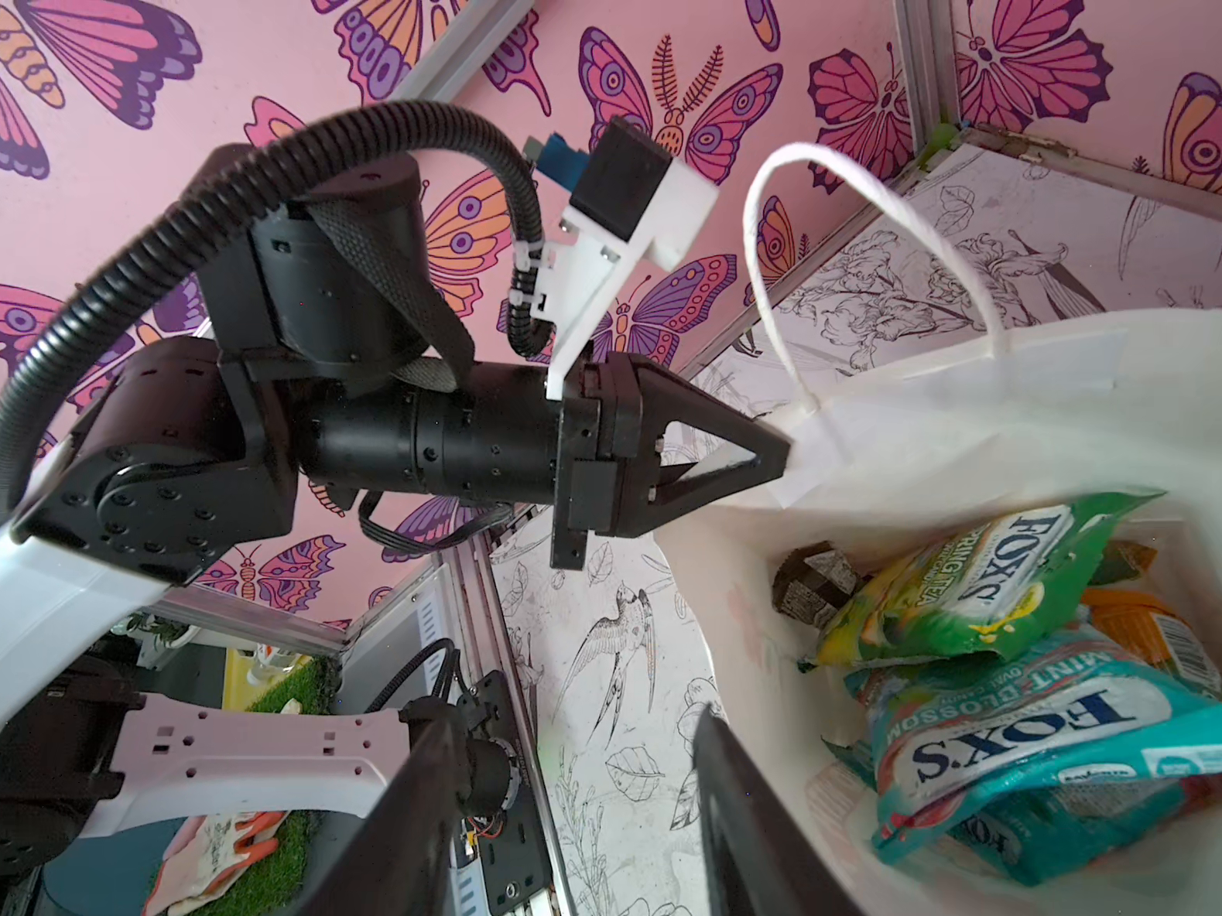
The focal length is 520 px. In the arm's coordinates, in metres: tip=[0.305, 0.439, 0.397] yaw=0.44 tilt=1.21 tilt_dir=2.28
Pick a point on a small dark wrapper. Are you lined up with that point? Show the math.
Small dark wrapper: pixel (819, 582)
Where the gripper would land if it went straight down: (902, 842)
Gap right in the picture ≈ 0.011 m (measured parallel to the ground, though from here the point appears left of the landing spot)
Gap up in the picture ≈ 0.130 m
Picture right, in the arm's axes = (cos(yaw), sin(yaw)) = (cos(0.44), sin(0.44)) = (0.905, 0.426)
Picture up, in the arm's axes = (-sin(yaw), cos(yaw)) = (-0.426, 0.905)
Move = gap right × picture right + gap up × picture up = 0.011 × (0.905, 0.426) + 0.130 × (-0.426, 0.905) = (-0.045, 0.122) m
Target = tip + move = (0.305, 0.439) + (-0.045, 0.122) = (0.260, 0.561) m
Length of the move = √((-0.045)² + 0.122²) = 0.130 m
Lined up (within 0.02 m)? 0.130 ≥ 0.02, so no
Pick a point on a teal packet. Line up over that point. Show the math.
Teal packet: pixel (984, 729)
Where the gripper would land if it went straight down: (902, 842)
Gap right in the picture ≈ 0.066 m
Gap up in the picture ≈ 0.028 m
Picture right, in the arm's axes = (cos(yaw), sin(yaw)) = (cos(0.44), sin(0.44)) = (0.905, 0.426)
Picture up, in the arm's axes = (-sin(yaw), cos(yaw)) = (-0.426, 0.905)
Move = gap right × picture right + gap up × picture up = 0.066 × (0.905, 0.426) + 0.028 × (-0.426, 0.905) = (0.048, 0.053) m
Target = tip + move = (0.305, 0.439) + (0.048, 0.053) = (0.353, 0.492) m
Length of the move = √(0.048² + 0.053²) = 0.072 m
Lined up to begin with (within 0.02 m)? 0.072 ≥ 0.02, so no
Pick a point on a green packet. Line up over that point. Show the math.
Green packet: pixel (989, 588)
Where the gripper would land if it went straight down: (902, 842)
Gap right in the picture ≈ 0.092 m
Gap up in the picture ≈ 0.086 m
Picture right, in the arm's axes = (cos(yaw), sin(yaw)) = (cos(0.44), sin(0.44)) = (0.905, 0.426)
Picture up, in the arm's axes = (-sin(yaw), cos(yaw)) = (-0.426, 0.905)
Move = gap right × picture right + gap up × picture up = 0.092 × (0.905, 0.426) + 0.086 × (-0.426, 0.905) = (0.047, 0.117) m
Target = tip + move = (0.305, 0.439) + (0.047, 0.117) = (0.352, 0.556) m
Length of the move = √(0.047² + 0.117²) = 0.126 m
Lined up to begin with (within 0.02 m)? 0.126 ≥ 0.02, so no
